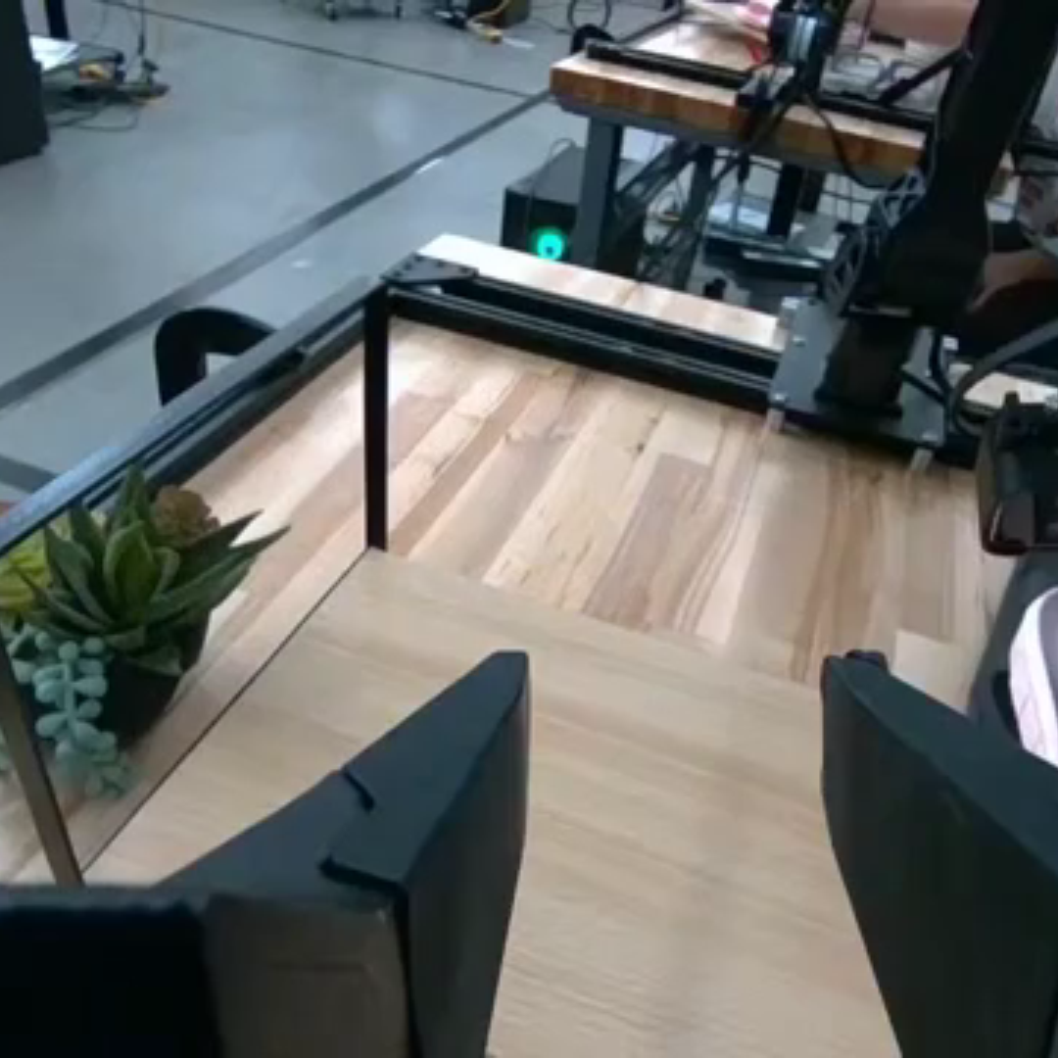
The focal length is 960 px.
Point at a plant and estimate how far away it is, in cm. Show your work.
Pixel: (148, 562)
Edge pixels: (119, 650), (182, 492)
Size in the image = √((182 − 119)² + (650 − 492)²) = 170 px
Real size ≈ 6.6 cm
Depth = focal length × real size ÷ size in the image = 960 × 6.6 ÷ 170 = 37.3 cm
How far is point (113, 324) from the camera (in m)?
2.534
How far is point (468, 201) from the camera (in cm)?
362.1
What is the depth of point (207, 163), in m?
3.593
